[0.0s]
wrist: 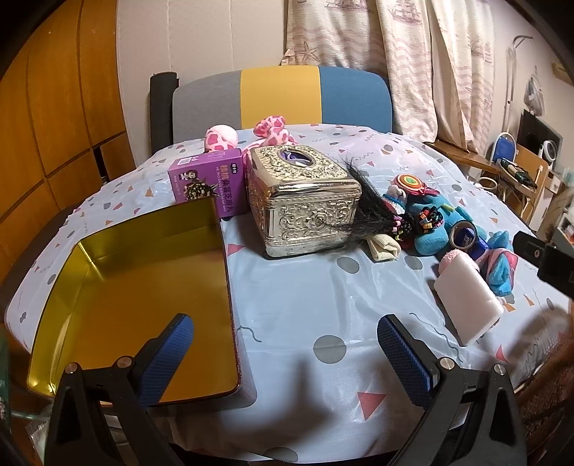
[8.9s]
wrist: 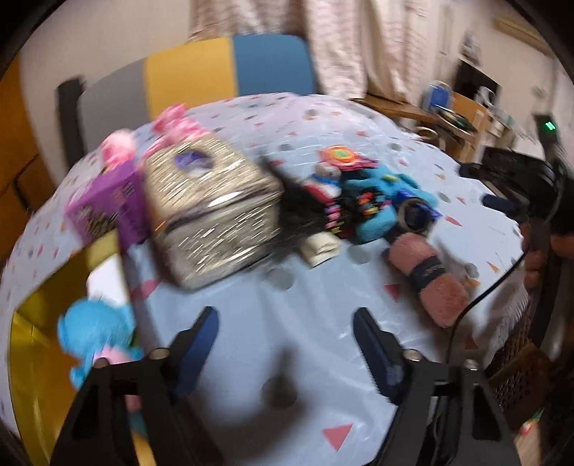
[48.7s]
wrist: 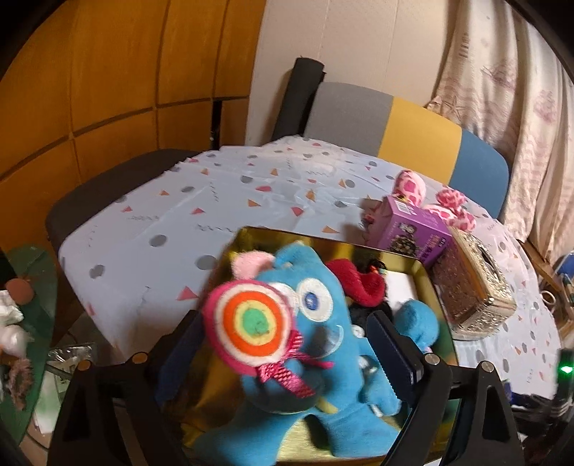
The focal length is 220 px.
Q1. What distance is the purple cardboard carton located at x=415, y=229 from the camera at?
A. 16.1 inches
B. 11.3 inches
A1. B

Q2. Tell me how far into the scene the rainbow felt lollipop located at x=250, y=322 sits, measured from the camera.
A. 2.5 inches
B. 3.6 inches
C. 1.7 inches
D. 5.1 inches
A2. D

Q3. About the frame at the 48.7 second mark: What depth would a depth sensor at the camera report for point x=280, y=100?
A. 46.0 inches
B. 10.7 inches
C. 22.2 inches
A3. A

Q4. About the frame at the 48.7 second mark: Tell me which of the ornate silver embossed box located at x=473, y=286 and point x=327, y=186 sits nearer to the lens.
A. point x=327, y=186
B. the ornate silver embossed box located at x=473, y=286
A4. B

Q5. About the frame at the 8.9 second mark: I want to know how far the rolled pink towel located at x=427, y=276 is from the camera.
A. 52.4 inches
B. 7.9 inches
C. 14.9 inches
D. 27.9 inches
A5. B

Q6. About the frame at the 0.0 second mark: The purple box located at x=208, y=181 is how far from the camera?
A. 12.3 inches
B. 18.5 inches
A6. A

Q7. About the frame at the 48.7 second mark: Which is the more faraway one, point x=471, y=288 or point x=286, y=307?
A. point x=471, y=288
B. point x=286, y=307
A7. A

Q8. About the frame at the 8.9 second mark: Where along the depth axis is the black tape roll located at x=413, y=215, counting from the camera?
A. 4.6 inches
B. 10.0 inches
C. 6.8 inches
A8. B

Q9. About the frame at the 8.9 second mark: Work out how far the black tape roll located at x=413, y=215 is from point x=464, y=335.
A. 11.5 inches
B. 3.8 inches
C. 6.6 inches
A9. C

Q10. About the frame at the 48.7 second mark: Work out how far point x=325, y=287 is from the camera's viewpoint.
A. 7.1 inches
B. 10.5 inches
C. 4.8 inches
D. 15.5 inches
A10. A

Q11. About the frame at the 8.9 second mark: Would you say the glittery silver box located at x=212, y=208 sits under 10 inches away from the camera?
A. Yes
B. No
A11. A

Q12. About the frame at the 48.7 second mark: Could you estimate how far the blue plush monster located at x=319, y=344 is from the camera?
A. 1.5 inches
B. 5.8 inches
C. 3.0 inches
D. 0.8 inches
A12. B

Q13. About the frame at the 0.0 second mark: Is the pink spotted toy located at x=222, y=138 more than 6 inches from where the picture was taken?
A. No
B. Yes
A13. B

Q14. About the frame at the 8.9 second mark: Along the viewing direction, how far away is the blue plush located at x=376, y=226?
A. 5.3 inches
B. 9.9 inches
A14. B

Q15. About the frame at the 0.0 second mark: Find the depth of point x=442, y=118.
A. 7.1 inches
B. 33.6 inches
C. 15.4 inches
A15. B

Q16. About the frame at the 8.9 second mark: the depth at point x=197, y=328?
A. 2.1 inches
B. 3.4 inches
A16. B

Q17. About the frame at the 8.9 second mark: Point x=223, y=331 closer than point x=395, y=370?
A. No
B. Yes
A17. A

